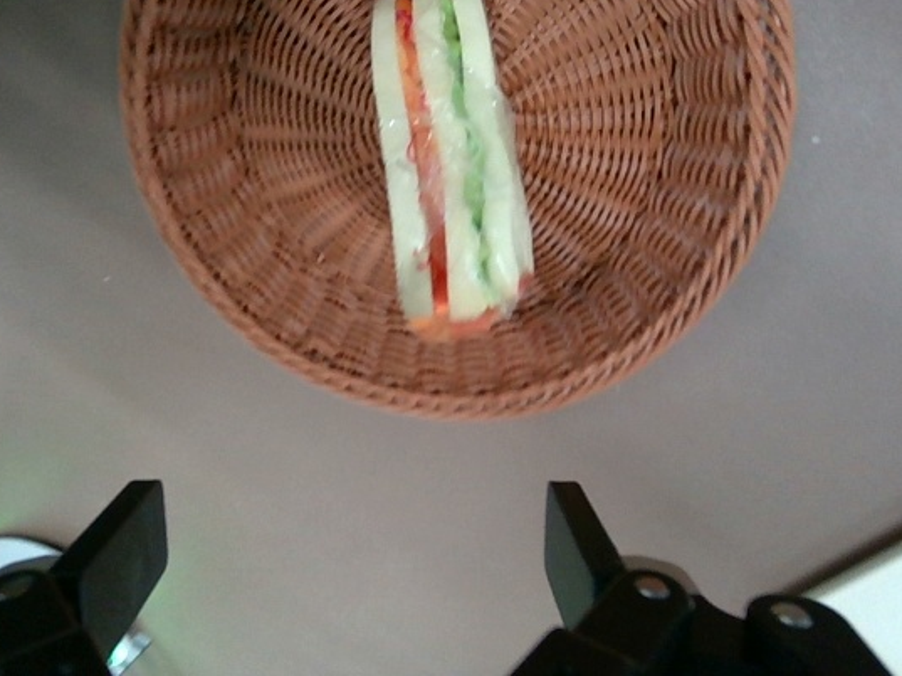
In the gripper frame, what is the left/right and up/down move toward the basket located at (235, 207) in centimetres? Use signs: + is right and down.

-8.1, -5.9

Would a move to the left bring the gripper in line with the sandwich?

nope

Robot, how far up or down in your own frame do you need to shift to line up with the sandwich in centimetres? Positive means down.

-8.5

Quick check: fingertips to the sandwich, along the approach axis, how far in centimetres?

10.4

What is the distance between the camera and the basket in centimetres?

35.6

